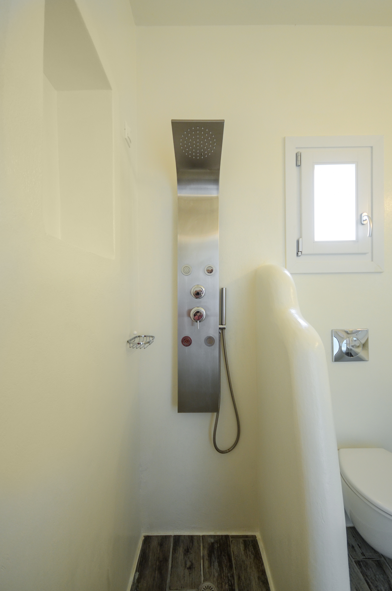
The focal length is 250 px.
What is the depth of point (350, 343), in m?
1.314
